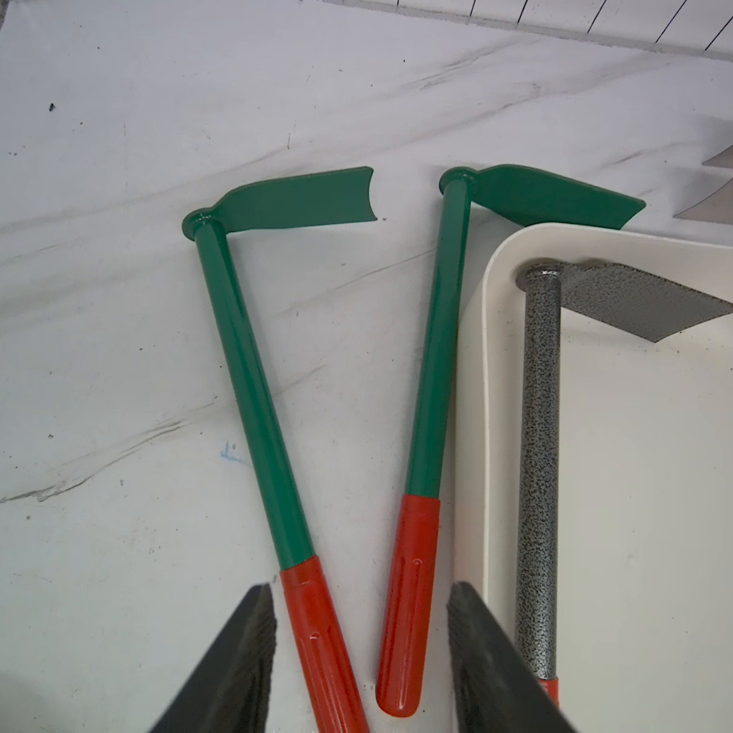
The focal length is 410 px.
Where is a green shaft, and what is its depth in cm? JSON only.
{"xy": [246, 370], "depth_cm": 26.2}
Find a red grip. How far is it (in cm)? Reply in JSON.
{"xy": [323, 655], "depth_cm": 22.4}
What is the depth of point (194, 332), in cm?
28.7
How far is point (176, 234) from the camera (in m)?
0.307
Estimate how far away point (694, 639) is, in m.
0.259
